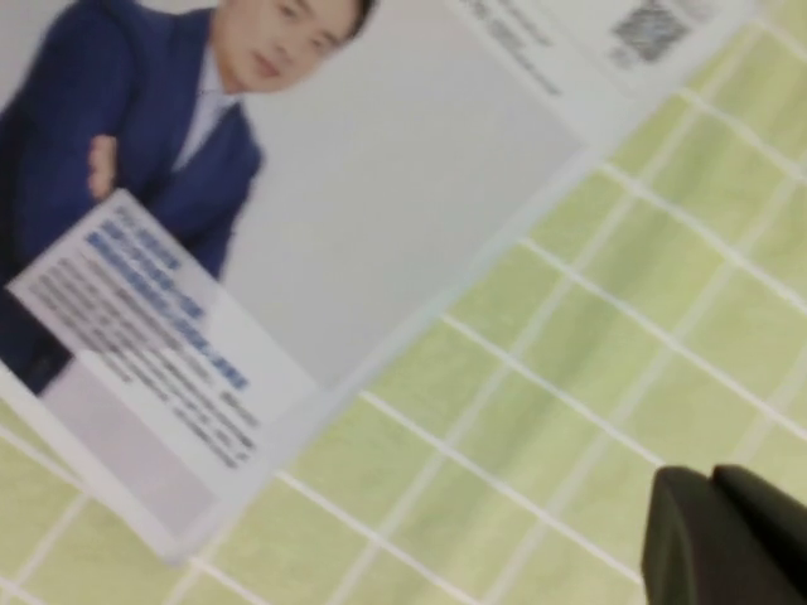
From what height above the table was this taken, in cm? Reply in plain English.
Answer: The camera is at 28.2cm.
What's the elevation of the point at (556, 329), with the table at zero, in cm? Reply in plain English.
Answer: It's 0.0cm up.
